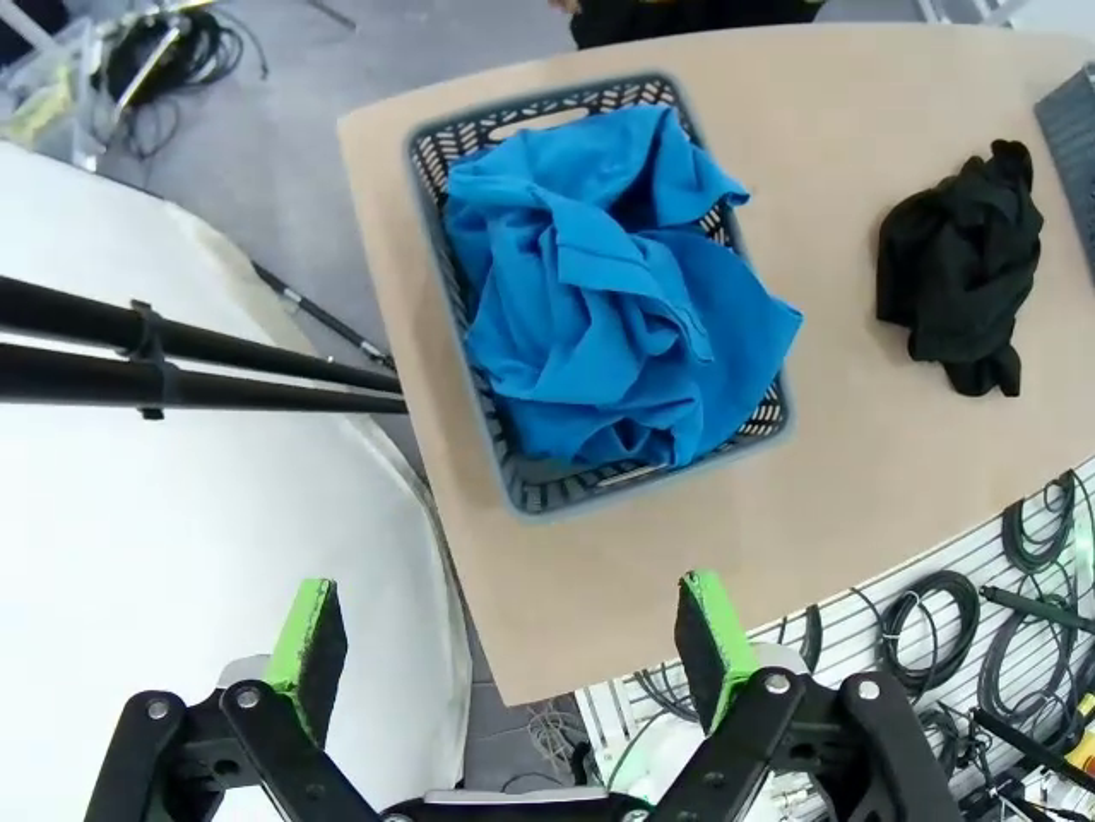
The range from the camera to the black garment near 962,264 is 482 millimeters.
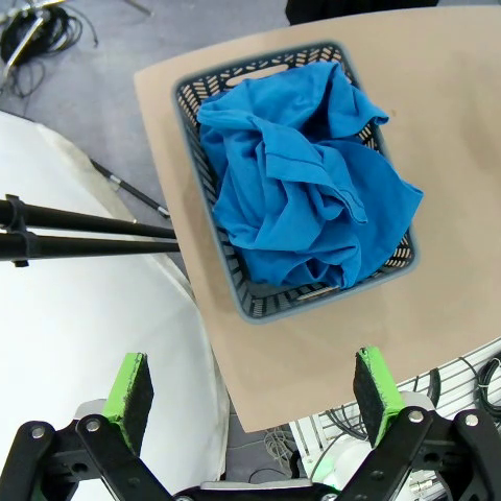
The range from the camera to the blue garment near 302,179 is 337 millimeters.
